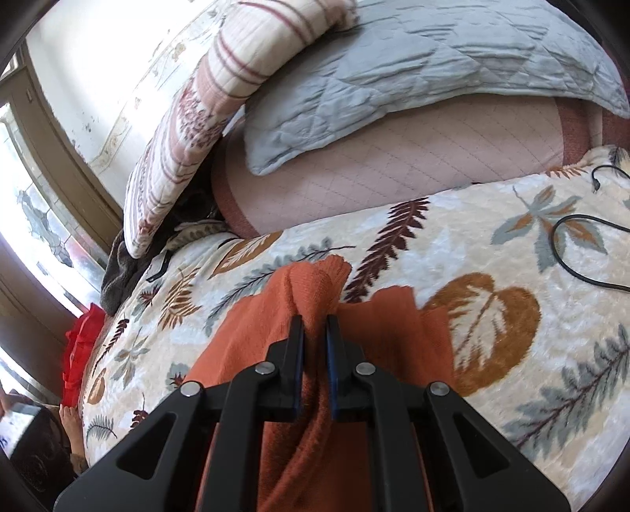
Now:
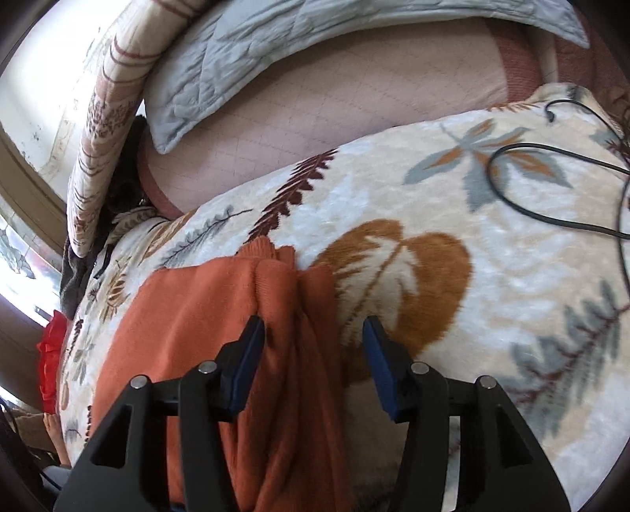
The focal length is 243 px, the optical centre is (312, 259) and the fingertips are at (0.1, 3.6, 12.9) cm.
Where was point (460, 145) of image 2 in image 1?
[530, 211]
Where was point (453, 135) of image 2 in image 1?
[524, 200]
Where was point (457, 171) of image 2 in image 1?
[530, 236]
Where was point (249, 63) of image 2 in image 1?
[368, 110]
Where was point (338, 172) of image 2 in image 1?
[435, 224]
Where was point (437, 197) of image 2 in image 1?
[516, 258]
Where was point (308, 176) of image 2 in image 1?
[407, 223]
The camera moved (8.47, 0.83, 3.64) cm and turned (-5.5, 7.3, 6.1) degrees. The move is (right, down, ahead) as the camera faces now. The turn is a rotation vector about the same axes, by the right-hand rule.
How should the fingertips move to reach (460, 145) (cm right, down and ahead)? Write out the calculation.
Match in image 1: (530, 211)
Lens distortion: large, but it has little effect on this depth
Corrected for the turn = (530, 211) rotated by (5.5, -7.3, -6.1) degrees = (478, 172)
Disparity in y = 172 - 145 = 27 px
Pixels from centre = 172 - 259 = -87 px
Depth = (focal length * move down - pixels from centre * move ahead) / disparity = (243 * 0.83 - (-87) * 3.64) / 27 = (201.69 - (-316.68)) / 27 = 518.37 / 27 = 19.2 cm
Right of the camera ~ 15.1 cm
Down from the camera ~ -11.6 cm
Offset = (right, down, depth) - fingertips = (15.1, -11.6, 19.2) - (0.1, 3.6, 12.9) = (15.0, -15.2, 6.3) cm
Between the fingers? no
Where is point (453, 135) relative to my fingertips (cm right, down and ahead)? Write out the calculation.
Match in image 1: (524, 200)
Lens distortion: large, but it has little effect on this depth
Corrected for the turn = (524, 200) rotated by (5.5, -7.3, -6.1) degrees = (472, 162)
Disparity in y = 162 - 135 = 27 px
Pixels from centre = 162 - 259 = -97 px
Depth = (focal length * move down - pixels from centre * move ahead) / disparity = (243 * 0.83 - (-97) * 3.64) / 27 = (201.69 - (-353.08)) / 27 = 554.77 / 27 = 20.5 cm
Right of the camera ~ 15.4 cm
Down from the camera ~ -13.5 cm
Offset = (right, down, depth) - fingertips = (15.4, -13.5, 20.5) - (0.1, 3.6, 12.9) = (15.3, -17.1, 7.6) cm
Between the fingers? no
